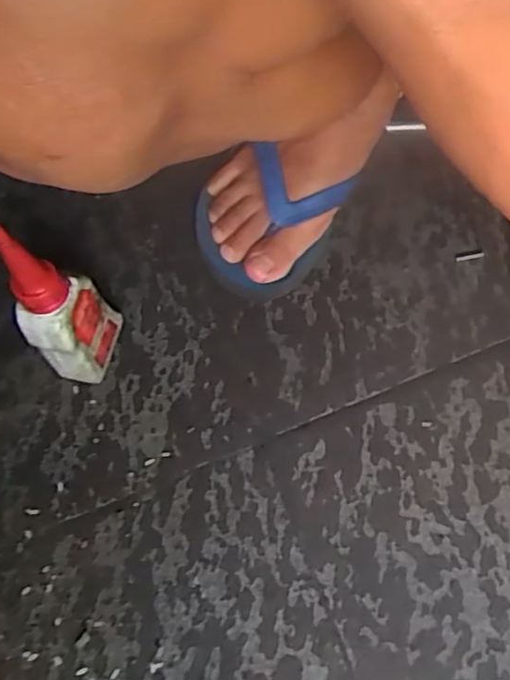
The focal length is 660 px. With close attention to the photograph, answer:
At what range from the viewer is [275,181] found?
0.50m

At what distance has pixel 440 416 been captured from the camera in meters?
0.48

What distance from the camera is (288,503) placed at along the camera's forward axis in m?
0.47

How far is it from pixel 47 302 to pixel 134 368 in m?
0.12

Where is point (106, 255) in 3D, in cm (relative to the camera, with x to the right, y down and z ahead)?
(-11.9, -6.9, 53.5)

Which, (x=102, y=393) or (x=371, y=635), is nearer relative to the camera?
(x=371, y=635)

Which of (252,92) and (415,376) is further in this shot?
(415,376)

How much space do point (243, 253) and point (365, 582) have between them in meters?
0.25

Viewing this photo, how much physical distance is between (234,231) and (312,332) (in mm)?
98

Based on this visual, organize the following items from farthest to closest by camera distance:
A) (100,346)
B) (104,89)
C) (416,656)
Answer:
(100,346) → (416,656) → (104,89)

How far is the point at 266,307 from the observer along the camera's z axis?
0.52 metres

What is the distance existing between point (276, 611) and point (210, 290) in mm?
233

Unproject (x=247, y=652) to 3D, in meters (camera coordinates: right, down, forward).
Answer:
(-0.004, 0.199, 0.444)

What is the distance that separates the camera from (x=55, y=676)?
0.44 m

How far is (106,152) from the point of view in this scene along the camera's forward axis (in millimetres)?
196

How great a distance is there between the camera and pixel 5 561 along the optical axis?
0.47 metres

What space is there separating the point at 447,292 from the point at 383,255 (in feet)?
0.19

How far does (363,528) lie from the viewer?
463mm

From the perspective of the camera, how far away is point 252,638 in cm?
44.6

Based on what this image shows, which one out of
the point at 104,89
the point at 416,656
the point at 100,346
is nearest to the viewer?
the point at 104,89

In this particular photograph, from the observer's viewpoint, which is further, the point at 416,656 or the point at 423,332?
the point at 423,332

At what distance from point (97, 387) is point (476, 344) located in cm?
28.8

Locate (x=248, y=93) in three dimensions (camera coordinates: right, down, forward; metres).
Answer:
(-0.002, -0.087, 0.227)
